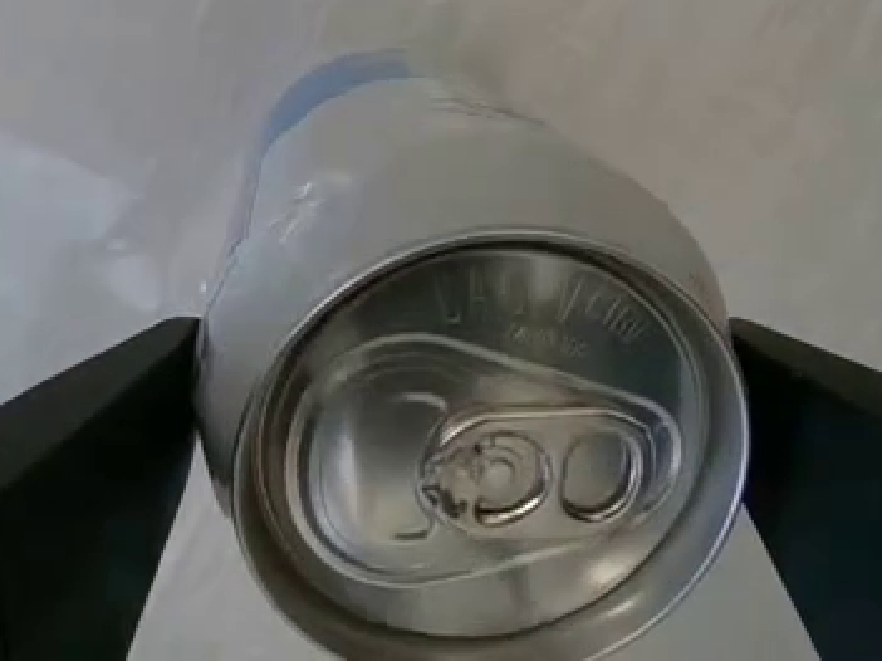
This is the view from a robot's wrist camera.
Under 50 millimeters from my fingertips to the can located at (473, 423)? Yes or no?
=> Yes.
